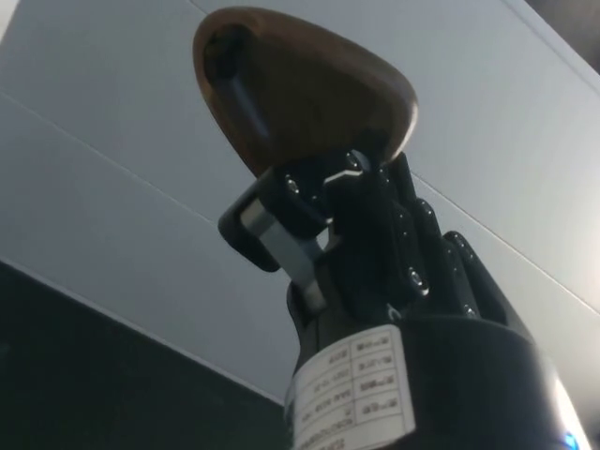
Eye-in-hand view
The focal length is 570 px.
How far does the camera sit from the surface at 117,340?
About 1.46 m
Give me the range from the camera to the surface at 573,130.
About 1.20 m
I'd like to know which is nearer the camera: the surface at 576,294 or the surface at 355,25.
The surface at 355,25
